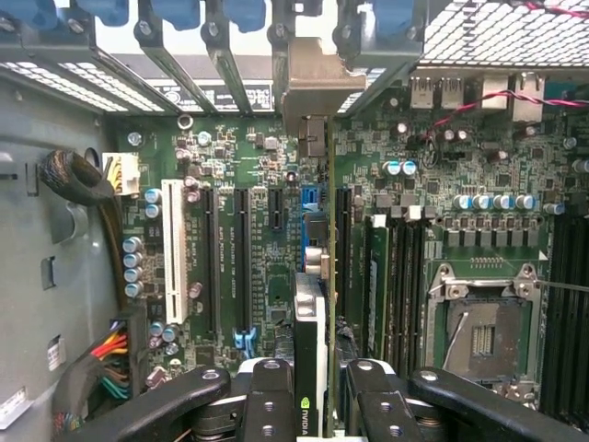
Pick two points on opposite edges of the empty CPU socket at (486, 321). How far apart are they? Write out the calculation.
Actual size ≈ 7.8 cm
Edges: (427, 318), (540, 325)
Size in the image = √((540 − 427)² + (325 − 318)²) = 113 px
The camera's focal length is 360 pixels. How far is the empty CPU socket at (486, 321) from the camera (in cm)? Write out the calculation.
Depth = focal length × actual size / size in the image = 360 × 7.8 / 113 = 24.8 cm
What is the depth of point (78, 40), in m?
0.109
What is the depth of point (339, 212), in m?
0.220
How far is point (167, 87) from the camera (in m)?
0.162
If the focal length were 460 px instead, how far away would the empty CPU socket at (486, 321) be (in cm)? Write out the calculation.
Depth = focal length × actual size / size in the image = 460 × 7.8 / 113 = 31.8 cm
